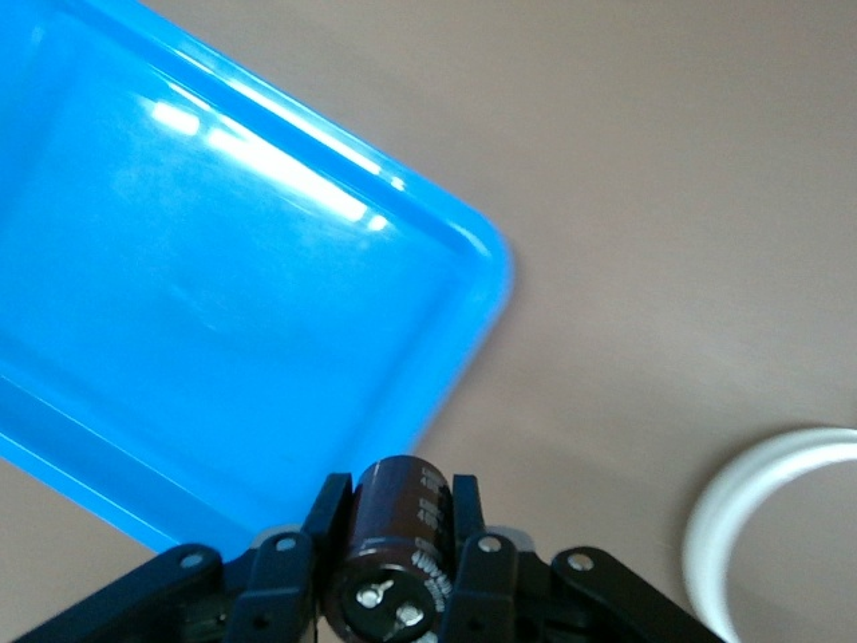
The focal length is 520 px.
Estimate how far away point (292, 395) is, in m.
0.316
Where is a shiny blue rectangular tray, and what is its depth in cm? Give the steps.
Position in the image: (245, 304)
Opposite edges: (51, 485), (288, 98)
Size in pixels = √((288 − 51)² + (485 − 98)²) = 454 px
Real size ≈ 25.6 cm
Depth = focal length × real size ÷ size in pixels = 520 × 25.6 ÷ 454 = 29.3 cm
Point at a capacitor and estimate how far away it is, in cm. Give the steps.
Position in the image: (388, 592)
Opposite edges: (346, 539), (451, 569)
Size in pixels = √((451 − 346)² + (569 − 539)²) = 109 px
Real size ≈ 2.4 cm
Depth = focal length × real size ÷ size in pixels = 520 × 2.4 ÷ 109 = 11.4 cm
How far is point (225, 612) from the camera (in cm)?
10.6
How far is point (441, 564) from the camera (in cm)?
11.1
